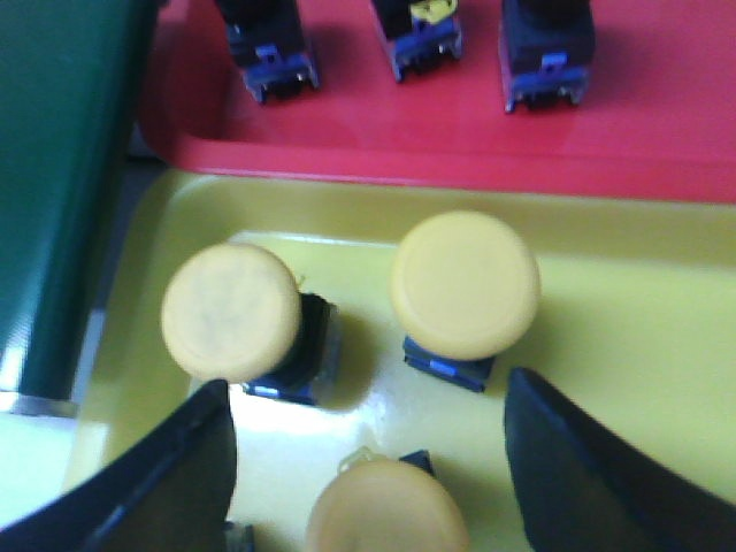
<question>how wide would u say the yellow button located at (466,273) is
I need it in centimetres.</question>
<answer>3.7 centimetres</answer>
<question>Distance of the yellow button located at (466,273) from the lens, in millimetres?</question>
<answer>144 millimetres</answer>
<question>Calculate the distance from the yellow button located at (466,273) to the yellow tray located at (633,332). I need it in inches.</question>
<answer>3.9 inches</answer>
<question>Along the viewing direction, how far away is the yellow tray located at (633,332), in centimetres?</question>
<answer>20.9 centimetres</answer>
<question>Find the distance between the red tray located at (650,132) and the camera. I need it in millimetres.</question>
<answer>228 millimetres</answer>
